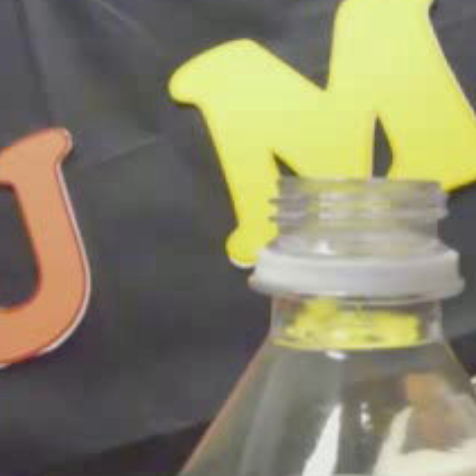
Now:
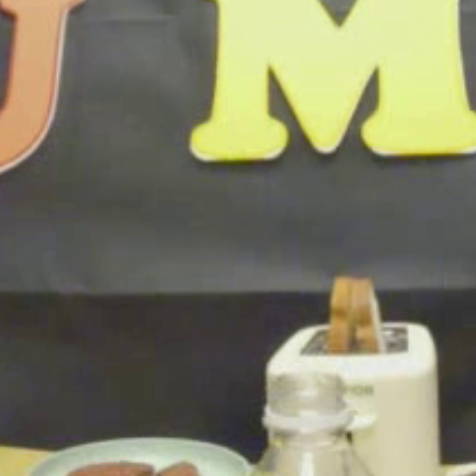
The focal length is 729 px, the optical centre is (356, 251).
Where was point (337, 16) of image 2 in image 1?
[317, 79]
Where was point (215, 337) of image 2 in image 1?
hidden
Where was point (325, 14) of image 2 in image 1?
[305, 80]
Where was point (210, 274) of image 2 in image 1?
hidden
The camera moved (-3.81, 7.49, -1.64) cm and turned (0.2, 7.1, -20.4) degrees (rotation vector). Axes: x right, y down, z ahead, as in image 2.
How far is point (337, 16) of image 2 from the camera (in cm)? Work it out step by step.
Match in image 1: (317, 79)
Lens distortion: too large to triangulate
Depth by eye ≈ 80.0 cm
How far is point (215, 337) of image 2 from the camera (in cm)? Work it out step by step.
Match in image 1: hidden, so can't triangulate
Depth by eye ≈ 77.1 cm
